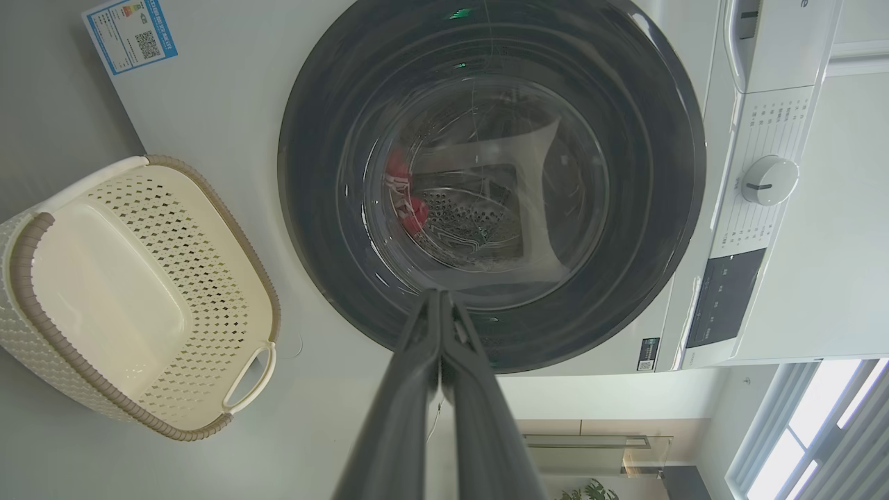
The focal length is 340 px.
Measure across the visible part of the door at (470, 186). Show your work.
Physical span ≈ 41.5 cm
Opposite edges: (279, 186), (704, 186)
Apparent span = 704 - 279 = 425 px
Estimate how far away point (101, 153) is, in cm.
37.0
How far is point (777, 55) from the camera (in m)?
0.269
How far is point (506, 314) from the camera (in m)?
0.435
